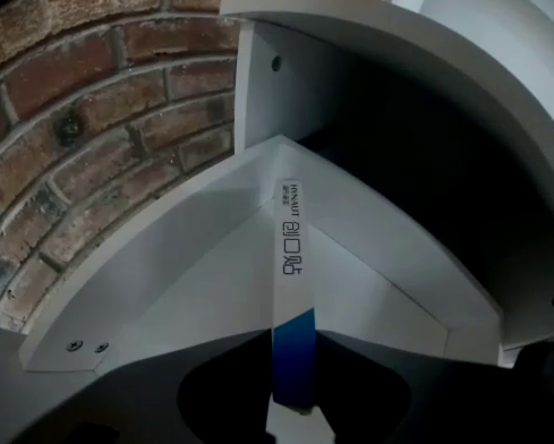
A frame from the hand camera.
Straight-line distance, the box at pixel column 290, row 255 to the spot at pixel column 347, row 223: 10.5 cm.
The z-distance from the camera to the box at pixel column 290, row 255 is 10.4 cm.
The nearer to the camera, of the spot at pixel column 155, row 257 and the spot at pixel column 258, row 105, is the spot at pixel column 155, row 257.
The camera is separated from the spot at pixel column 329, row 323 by 14.7 cm.
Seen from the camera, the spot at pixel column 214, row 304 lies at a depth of 14.3 cm.
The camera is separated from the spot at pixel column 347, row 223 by 18.1 cm.
